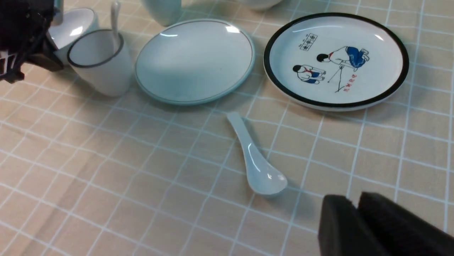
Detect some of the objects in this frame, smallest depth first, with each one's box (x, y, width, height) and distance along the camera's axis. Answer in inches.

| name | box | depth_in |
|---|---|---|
| white ceramic spoon | [227, 112, 61, 85] | 14.8 |
| white ceramic spoon | [110, 1, 11, 52] | 16.5 |
| white cup | [67, 29, 66, 68] | 18.2 |
| white plate | [264, 13, 145, 98] | 18.6 |
| white plate | [136, 19, 119, 86] | 19.8 |
| white bowl | [49, 8, 50, 57] | 23.6 |

